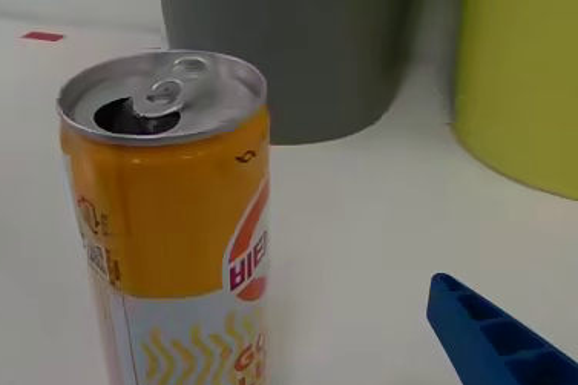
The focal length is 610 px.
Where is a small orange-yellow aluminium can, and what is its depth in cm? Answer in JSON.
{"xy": [170, 181], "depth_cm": 13.1}
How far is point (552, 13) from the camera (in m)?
0.28
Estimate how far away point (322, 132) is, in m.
0.39
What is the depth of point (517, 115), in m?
0.32
